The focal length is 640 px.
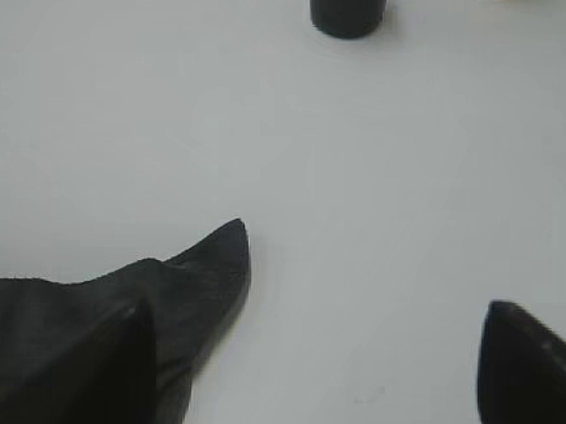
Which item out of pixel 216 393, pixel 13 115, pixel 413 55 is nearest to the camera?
pixel 216 393

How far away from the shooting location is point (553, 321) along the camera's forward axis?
33.7 cm

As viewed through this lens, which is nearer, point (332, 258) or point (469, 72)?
point (332, 258)

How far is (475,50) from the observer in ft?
1.548

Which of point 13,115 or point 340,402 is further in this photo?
point 13,115

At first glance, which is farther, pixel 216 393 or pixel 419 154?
pixel 419 154

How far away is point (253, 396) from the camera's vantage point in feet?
0.990

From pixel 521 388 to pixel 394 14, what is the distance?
43.0 centimetres

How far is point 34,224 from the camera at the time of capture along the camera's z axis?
34.9cm

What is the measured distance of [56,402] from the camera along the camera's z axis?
0.086 meters

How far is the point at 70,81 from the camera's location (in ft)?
1.362

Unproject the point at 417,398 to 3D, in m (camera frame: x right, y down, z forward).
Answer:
(0.064, 0.089, 0.308)

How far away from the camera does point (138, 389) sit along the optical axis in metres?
0.111

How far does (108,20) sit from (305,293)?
255mm

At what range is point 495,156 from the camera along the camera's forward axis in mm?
407

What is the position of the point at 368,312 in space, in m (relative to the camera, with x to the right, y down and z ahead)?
(0.045, 0.052, 0.332)

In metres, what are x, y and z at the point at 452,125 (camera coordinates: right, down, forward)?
(0.113, -0.058, 0.421)

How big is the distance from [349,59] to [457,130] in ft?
0.310

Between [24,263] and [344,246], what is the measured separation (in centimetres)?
16.7

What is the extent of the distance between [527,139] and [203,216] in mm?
221

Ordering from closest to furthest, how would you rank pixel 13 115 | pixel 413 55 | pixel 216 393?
pixel 216 393
pixel 13 115
pixel 413 55

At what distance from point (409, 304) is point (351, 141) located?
0.388 ft

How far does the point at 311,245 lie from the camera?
354 mm
